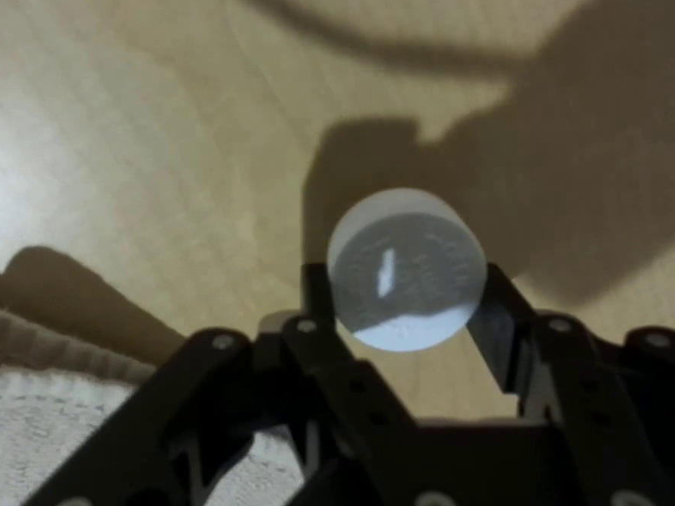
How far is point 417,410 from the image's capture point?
0.205 metres

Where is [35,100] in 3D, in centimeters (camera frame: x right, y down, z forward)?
(-7.9, -4.0, 14.1)

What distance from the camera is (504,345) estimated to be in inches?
5.74

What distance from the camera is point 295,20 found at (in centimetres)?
14.5

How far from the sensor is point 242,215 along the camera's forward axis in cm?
16.4

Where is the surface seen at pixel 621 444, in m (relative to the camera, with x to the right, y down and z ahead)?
(0.041, 0.028, 0.084)

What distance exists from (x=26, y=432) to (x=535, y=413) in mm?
136

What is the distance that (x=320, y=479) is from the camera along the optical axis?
0.281 feet

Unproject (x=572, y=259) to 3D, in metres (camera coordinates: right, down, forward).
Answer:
(0.077, 0.002, 0.190)

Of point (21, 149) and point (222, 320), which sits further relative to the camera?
point (222, 320)

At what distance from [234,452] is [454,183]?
0.101 metres

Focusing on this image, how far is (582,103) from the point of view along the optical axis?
0.168 m

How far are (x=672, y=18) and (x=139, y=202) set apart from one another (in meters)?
0.160

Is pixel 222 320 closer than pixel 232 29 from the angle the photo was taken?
No

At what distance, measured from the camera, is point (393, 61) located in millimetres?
154

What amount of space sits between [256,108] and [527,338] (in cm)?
9.2

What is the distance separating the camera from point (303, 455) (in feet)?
0.371

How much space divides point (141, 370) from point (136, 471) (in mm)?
89

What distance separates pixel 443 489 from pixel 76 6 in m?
0.136

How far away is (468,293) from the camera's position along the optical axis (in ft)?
0.522
